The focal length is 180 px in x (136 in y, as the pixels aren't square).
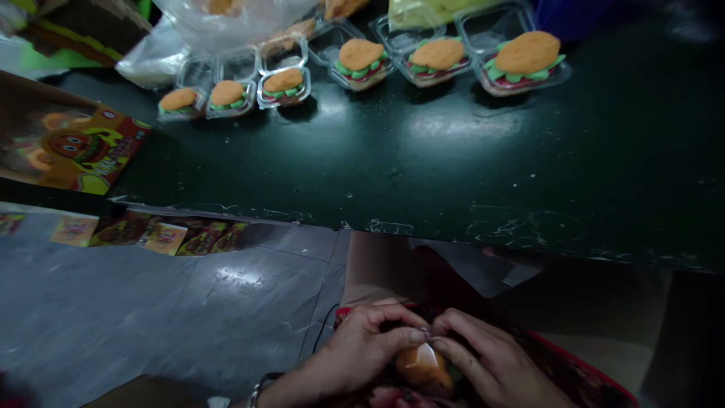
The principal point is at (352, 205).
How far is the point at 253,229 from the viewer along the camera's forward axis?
114.8 centimetres

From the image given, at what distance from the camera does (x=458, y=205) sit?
0.668ft

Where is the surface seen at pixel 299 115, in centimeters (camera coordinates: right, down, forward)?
(-9.3, -20.9, 31.4)

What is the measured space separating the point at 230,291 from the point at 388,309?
1.247 m

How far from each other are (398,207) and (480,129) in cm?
16.3

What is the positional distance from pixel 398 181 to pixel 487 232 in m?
0.121

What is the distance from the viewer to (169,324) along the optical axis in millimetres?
1087

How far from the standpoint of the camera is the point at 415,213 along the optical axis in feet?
0.693

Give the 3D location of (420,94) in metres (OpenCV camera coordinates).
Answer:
(0.097, -0.212, 0.257)

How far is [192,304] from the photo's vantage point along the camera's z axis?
1079mm

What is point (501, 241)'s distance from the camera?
0.186 meters

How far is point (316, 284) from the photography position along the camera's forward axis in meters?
0.939

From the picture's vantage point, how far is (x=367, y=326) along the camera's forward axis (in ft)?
0.587

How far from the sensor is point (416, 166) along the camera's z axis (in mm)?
225

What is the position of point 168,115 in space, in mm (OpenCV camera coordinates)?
(-312, -204, 304)

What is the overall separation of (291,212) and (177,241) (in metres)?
0.953
